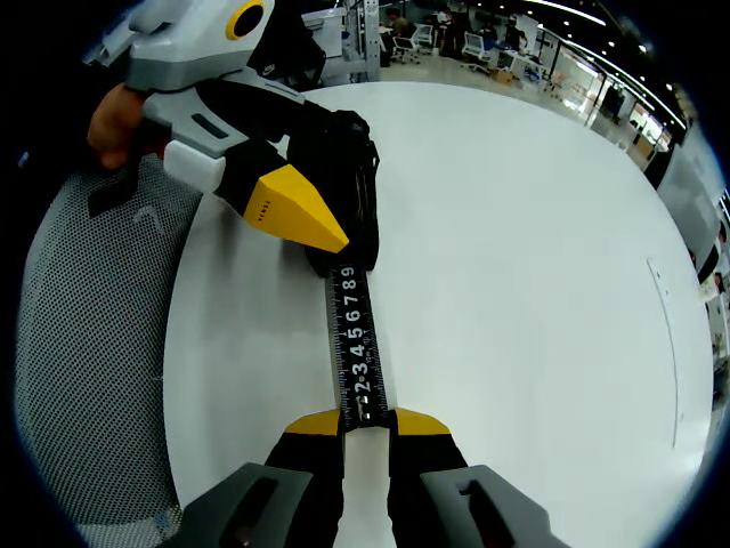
How far does the blade at column 355, row 331 lie from the point of view of this shot? Answer: about 12.3 cm
How far does point column 224, row 138 lie from the point of view of this shot? Answer: about 8.0 cm
How far does point column 262, row 418 lie from the point of view of this shot? Answer: about 12.4 cm
How far does point column 460, row 96 lie from the point of view of this shot? Answer: about 29.2 cm
How far does point column 488, row 166 lie from the point of view of this shot? Answer: about 20.5 cm
How far does point column 183, row 313 lie from the point of view of this shot? Answer: about 15.4 cm
